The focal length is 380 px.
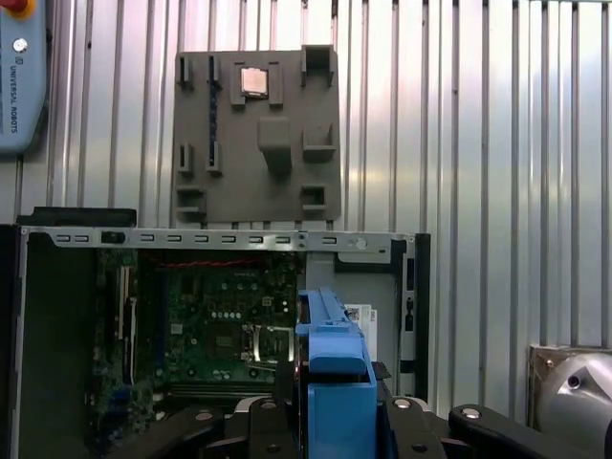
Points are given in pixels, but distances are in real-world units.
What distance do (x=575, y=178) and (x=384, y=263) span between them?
1.153 feet

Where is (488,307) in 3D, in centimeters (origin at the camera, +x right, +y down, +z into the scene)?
(23.7, 9.5, 48.5)

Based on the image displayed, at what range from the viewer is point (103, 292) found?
0.46 metres

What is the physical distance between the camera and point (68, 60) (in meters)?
0.49

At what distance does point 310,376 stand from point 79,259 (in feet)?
1.29

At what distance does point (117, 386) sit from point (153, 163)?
27.9cm

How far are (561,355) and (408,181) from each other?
11.45 inches

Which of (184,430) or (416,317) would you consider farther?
(416,317)

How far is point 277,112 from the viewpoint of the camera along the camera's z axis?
48.1cm

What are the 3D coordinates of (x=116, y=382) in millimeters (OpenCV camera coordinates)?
(-226, 180, 453)

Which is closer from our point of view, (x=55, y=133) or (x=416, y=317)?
(x=416, y=317)

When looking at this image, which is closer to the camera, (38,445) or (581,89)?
(38,445)

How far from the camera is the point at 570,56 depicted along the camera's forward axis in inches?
19.70

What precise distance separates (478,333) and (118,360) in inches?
17.70

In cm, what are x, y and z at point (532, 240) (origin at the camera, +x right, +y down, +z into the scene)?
(29.7, 0.9, 48.9)

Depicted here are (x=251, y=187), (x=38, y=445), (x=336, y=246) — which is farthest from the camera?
(x=251, y=187)

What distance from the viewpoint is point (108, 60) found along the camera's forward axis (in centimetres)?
48.9

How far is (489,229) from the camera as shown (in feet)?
1.60

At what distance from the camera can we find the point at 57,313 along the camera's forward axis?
1.221 feet

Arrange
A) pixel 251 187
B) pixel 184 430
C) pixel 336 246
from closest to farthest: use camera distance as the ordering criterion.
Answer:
pixel 184 430
pixel 336 246
pixel 251 187

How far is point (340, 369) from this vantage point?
12.1 cm

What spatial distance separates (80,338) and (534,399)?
55.1cm

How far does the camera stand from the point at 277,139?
340 mm
